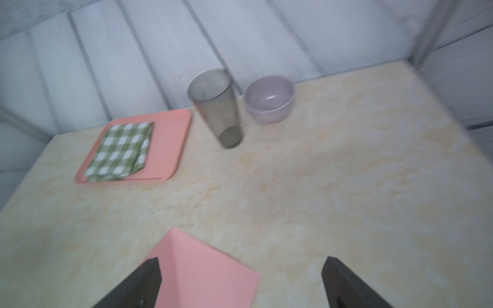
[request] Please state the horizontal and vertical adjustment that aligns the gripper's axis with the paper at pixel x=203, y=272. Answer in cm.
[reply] 6.7 cm left and 18.7 cm down.
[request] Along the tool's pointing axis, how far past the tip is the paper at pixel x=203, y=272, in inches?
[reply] 4.6 in.
